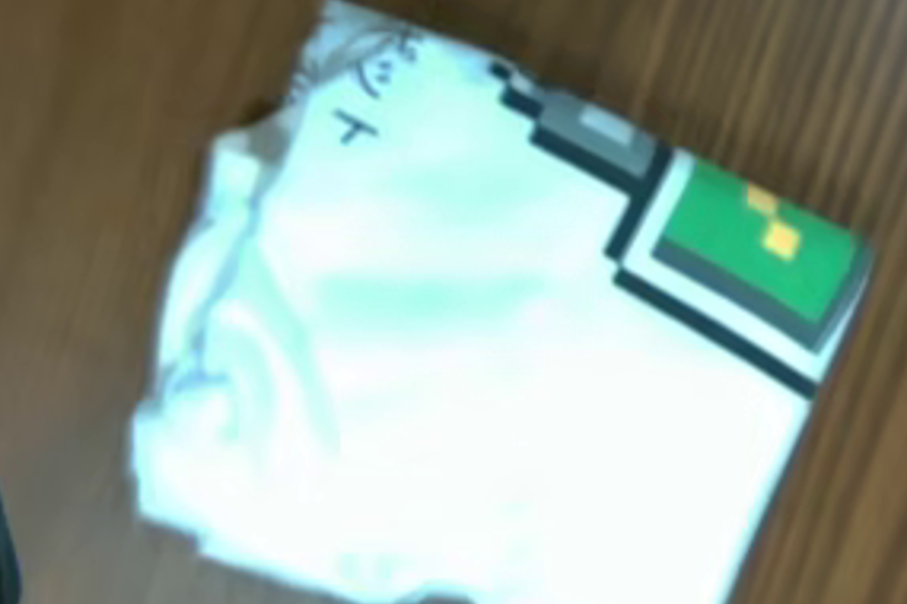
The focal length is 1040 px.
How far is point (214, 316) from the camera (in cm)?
28.4
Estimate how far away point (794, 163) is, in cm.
31.3
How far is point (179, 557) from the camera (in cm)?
32.4
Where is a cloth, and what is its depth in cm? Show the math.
Position in the image: (504, 319)
Edges: (188, 235), (770, 491)
Apparent size = sqrt((770 - 188)^2 + (491 - 235)^2) = 636 px
Physical size: about 18.0 cm
Depth = focal length * physical size / apparent size = 1040 * 18.0 / 636 = 29.4 cm
